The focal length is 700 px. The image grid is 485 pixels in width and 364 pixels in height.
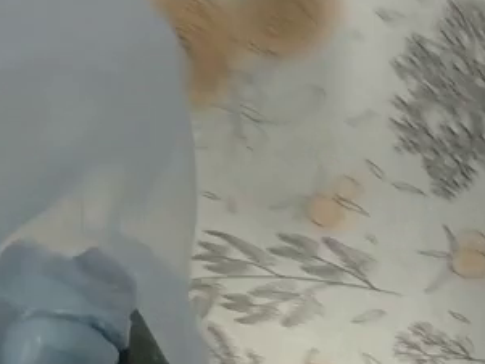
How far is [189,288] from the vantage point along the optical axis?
265 millimetres

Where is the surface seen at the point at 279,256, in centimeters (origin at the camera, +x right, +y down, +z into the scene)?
(1.2, 2.7, 25.2)

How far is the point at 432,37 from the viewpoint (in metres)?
0.222

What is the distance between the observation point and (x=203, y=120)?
256 mm

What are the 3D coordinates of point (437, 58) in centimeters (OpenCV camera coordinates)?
(5.6, -3.6, 22.3)

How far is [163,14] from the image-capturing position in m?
0.256

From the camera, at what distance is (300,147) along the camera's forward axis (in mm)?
244

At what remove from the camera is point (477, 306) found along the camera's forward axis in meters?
0.228

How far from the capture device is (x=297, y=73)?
240 mm

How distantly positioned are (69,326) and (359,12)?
0.491 ft

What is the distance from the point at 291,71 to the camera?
0.791 ft

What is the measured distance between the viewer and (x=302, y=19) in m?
0.237

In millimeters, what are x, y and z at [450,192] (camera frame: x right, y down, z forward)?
(61, 4, 226)
